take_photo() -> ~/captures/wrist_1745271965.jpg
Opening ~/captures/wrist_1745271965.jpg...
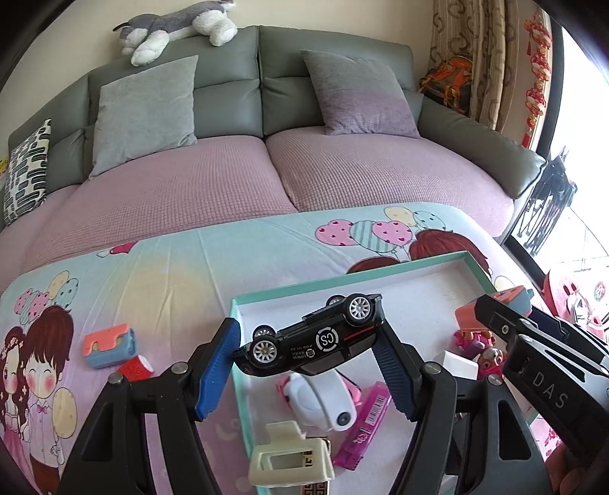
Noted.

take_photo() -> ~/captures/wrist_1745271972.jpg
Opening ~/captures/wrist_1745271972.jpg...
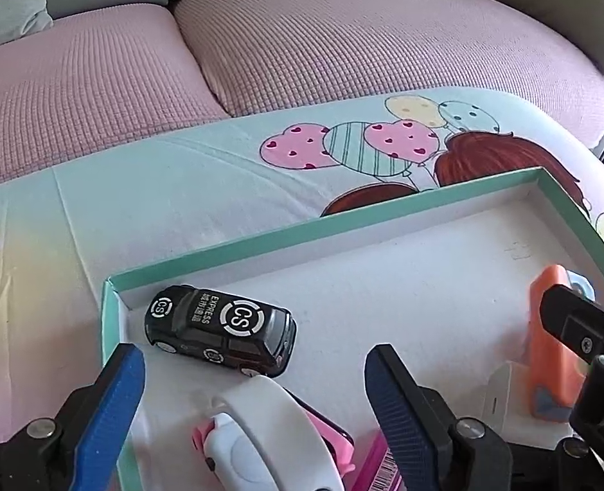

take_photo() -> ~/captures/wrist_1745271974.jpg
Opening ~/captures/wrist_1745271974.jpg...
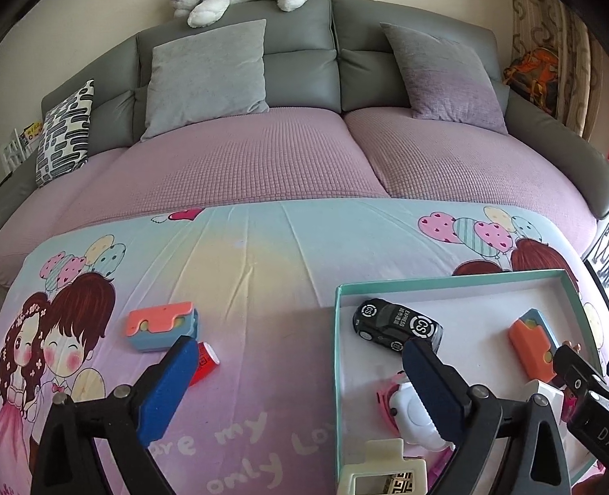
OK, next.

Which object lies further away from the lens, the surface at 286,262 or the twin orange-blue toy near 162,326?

surface at 286,262

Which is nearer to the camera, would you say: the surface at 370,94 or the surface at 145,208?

surface at 145,208

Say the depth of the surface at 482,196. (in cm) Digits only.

36.5

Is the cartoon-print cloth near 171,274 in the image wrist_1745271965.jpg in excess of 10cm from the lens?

Yes

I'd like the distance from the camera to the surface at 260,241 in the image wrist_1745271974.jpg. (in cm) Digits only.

26.7

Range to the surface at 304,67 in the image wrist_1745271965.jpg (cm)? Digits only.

67.8

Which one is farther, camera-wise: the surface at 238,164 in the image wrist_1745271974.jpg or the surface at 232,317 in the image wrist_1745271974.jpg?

surface at 238,164 in the image wrist_1745271974.jpg

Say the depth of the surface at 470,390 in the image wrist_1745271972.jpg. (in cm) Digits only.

17.7

